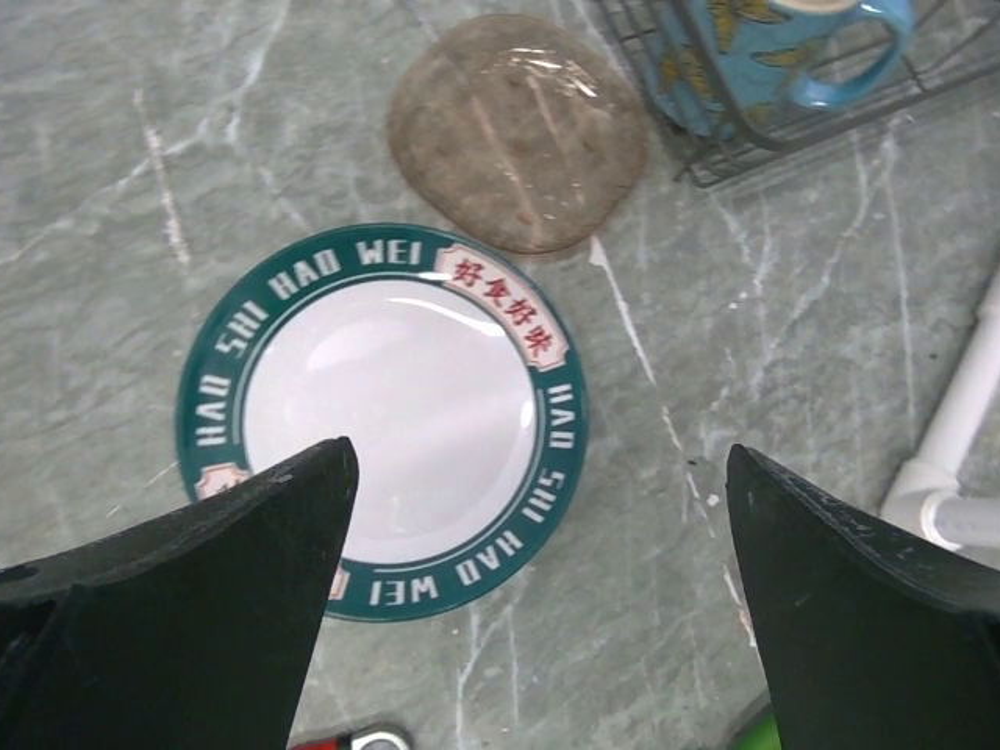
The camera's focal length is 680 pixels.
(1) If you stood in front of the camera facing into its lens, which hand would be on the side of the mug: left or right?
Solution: left
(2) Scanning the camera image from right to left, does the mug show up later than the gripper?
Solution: no
